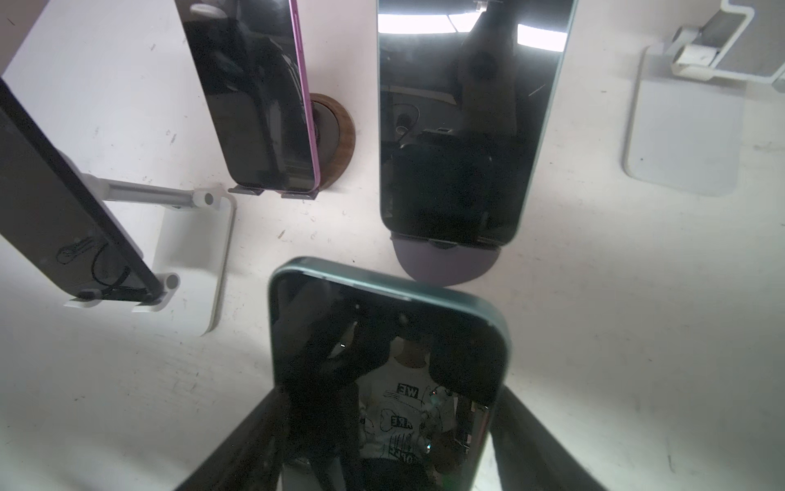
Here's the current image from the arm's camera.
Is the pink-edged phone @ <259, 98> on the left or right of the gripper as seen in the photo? left
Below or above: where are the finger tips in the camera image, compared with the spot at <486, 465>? above
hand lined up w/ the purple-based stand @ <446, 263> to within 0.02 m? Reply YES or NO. NO
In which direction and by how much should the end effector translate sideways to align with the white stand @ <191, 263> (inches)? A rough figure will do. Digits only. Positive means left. +7
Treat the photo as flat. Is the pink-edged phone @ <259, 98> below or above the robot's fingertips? above
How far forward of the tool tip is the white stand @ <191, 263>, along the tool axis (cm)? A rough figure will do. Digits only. 14
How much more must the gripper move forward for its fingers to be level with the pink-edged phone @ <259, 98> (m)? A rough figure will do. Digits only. 0.13
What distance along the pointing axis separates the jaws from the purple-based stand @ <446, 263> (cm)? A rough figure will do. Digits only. 12
